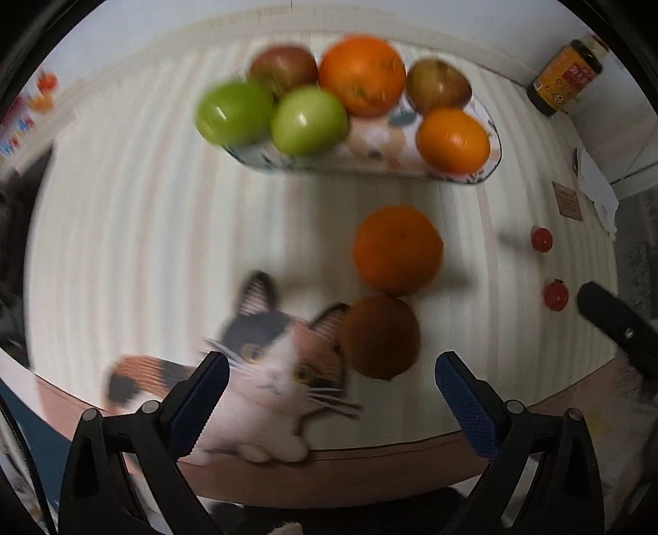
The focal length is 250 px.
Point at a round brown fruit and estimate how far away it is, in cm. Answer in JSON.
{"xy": [380, 331], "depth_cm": 14.0}
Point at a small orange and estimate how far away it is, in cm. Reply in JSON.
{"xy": [362, 69], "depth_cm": 13.2}
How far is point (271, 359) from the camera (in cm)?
18.0
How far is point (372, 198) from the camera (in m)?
0.195
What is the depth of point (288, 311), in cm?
18.4
